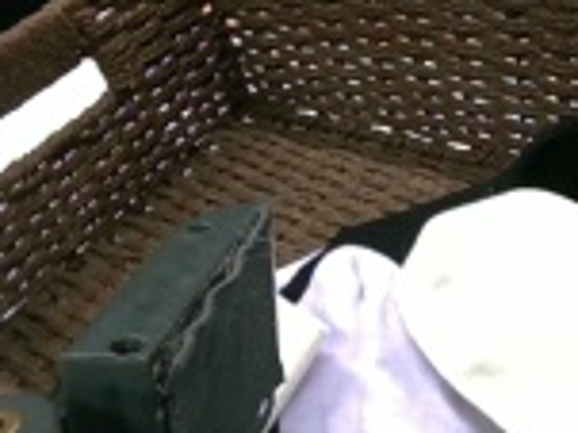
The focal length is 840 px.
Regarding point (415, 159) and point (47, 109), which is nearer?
point (415, 159)

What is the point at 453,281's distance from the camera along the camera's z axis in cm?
28.8

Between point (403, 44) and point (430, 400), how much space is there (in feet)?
0.638

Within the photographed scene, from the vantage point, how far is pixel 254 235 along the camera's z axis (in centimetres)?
9.7

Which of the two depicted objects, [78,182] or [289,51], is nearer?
[78,182]

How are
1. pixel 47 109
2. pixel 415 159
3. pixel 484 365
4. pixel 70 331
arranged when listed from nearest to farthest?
pixel 484 365
pixel 70 331
pixel 415 159
pixel 47 109

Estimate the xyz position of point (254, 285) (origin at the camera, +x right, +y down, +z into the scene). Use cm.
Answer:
(-0.3, 0.8, 9.6)

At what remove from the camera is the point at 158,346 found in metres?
0.074

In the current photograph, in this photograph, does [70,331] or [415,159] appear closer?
[70,331]

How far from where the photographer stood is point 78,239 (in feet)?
1.422

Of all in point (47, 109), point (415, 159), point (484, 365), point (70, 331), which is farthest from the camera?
point (47, 109)

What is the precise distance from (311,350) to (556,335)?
3.64 inches

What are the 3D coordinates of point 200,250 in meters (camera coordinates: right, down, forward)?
(-0.009, 0.004, 0.093)

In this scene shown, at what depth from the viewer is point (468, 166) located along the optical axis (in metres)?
0.433

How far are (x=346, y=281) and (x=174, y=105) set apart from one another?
17.9 centimetres

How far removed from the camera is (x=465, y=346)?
0.922 feet

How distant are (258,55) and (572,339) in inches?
10.98

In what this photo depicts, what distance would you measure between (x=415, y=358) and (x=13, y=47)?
0.222 meters

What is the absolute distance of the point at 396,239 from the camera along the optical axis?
0.370 meters

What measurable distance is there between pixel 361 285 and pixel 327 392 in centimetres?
4.6

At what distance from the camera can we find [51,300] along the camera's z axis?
1.385 feet

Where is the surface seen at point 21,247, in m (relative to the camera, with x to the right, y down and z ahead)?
(-0.118, 0.014, 0.407)

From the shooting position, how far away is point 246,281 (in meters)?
0.093
